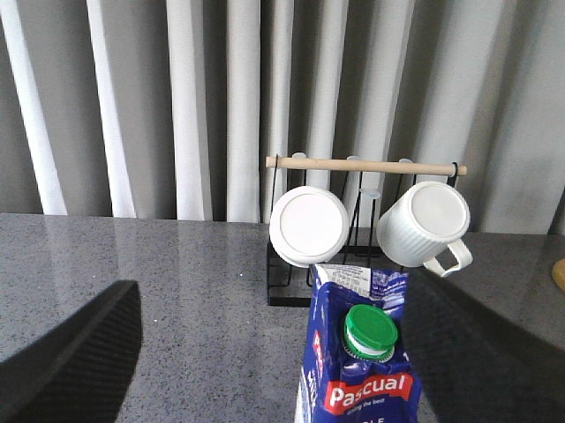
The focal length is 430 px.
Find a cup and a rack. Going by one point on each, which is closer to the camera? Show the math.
Cup: pixel (426, 222), depth: about 47.3 cm
Rack: pixel (281, 272), depth: about 59.7 cm
Comparison: 47.3 < 59.7
Answer: cup
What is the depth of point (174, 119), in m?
0.650
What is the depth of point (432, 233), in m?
0.469
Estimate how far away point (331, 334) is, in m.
0.252
